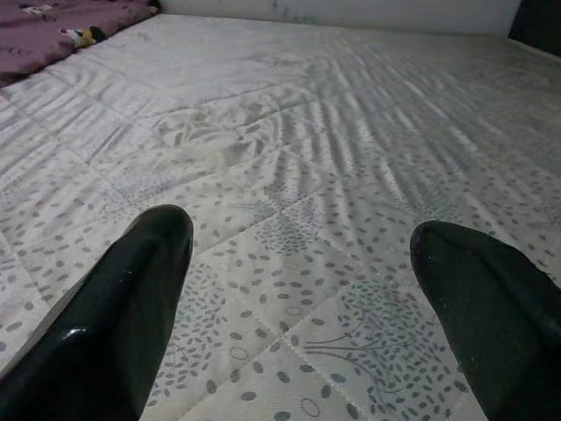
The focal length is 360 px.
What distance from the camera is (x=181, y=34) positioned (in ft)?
3.127

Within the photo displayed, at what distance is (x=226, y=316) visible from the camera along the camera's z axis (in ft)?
0.807

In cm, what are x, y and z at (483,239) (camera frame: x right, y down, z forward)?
(4.6, 0.6, 8.1)

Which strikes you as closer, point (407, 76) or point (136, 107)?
point (136, 107)

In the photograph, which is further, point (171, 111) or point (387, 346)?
point (171, 111)

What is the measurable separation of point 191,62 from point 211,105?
0.827 feet

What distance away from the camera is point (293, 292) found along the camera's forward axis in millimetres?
265

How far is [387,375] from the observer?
0.217m

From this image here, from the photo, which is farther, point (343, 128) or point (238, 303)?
point (343, 128)

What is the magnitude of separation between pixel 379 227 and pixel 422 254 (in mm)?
243

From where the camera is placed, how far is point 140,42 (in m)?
0.867

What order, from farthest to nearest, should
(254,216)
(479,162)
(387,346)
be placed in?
(479,162) > (254,216) > (387,346)

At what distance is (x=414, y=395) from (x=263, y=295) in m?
0.115

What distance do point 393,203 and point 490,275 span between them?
30.8 centimetres

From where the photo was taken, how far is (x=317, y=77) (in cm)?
71.5

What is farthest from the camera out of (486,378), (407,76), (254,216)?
(407,76)

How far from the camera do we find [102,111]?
0.524 metres

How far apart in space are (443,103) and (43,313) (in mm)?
664

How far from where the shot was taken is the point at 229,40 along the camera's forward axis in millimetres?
932

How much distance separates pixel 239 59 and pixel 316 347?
713 mm

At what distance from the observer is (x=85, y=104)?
543 millimetres

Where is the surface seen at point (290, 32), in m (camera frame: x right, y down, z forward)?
(0.025, -0.554, 1.086)

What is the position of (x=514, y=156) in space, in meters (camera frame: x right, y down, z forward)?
(0.319, -0.077, 0.485)
